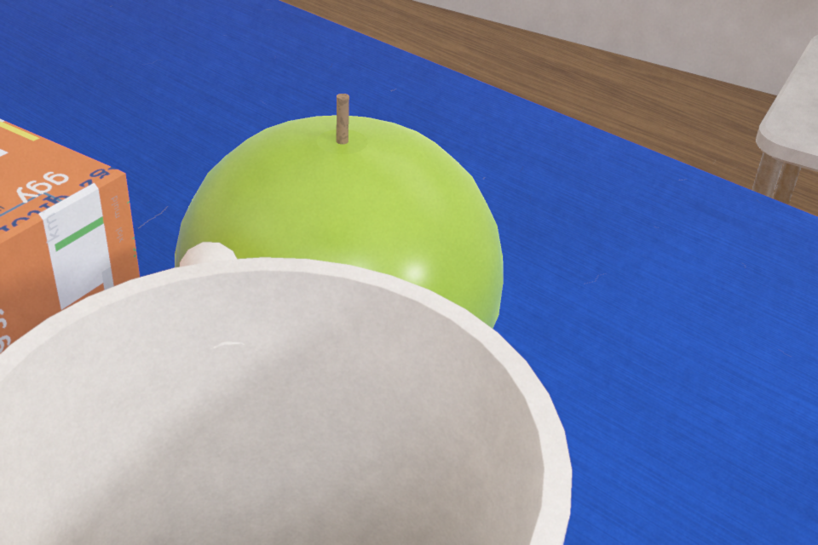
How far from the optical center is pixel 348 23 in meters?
2.63

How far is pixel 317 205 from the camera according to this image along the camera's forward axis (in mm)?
190

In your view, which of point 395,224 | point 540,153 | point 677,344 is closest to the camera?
point 395,224

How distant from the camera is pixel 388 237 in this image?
0.19 metres

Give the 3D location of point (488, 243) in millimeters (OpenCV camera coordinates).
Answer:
(17, -6, 207)

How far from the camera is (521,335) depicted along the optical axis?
0.854 feet

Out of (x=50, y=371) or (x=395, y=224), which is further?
(x=395, y=224)

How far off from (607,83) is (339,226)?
232.2 cm

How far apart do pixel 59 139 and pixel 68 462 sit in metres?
0.22

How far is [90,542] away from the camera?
0.475 feet

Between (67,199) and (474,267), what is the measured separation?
81 millimetres

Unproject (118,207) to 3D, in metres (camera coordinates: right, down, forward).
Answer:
(-0.049, -0.011, 0.168)

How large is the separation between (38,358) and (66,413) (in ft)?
0.04

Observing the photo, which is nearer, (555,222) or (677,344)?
(677,344)

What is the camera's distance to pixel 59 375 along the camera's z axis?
12.6cm

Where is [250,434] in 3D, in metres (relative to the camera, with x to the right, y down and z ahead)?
(-0.025, 0.025, 0.154)

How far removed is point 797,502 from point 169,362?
149 mm

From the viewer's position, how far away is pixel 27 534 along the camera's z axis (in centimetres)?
12.8

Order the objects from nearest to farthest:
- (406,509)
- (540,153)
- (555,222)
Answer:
(406,509), (555,222), (540,153)

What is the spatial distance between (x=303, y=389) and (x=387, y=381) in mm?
14

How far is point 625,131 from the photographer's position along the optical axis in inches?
87.27

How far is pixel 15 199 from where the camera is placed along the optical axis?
15.7 centimetres
